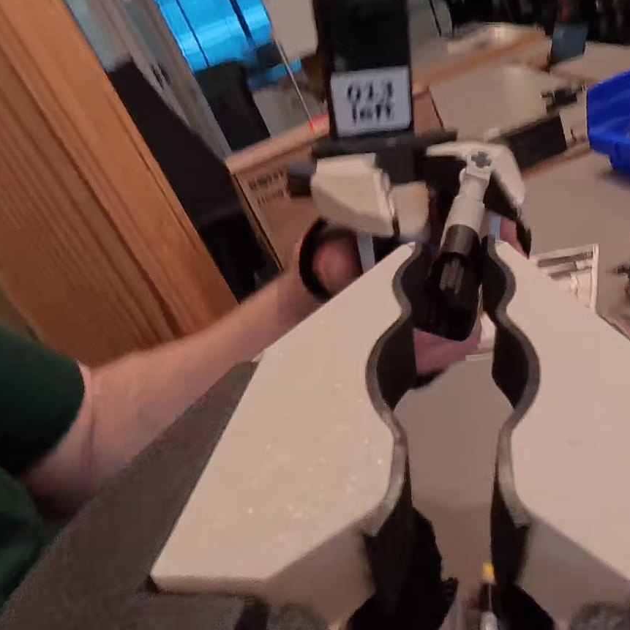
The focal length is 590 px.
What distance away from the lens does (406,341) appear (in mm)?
106

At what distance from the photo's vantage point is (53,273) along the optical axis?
0.770 meters

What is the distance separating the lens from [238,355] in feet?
1.332

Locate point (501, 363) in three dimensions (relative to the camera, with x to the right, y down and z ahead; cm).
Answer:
(3.5, 0.9, 10.3)

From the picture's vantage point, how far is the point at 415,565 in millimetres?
314

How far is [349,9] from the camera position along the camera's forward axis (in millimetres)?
275

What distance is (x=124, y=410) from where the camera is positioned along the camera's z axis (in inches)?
17.87

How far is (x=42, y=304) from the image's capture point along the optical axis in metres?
0.790

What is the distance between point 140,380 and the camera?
0.457 m

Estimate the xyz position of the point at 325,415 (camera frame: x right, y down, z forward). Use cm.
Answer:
(0.3, 1.4, 8.5)

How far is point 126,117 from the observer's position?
2.722ft
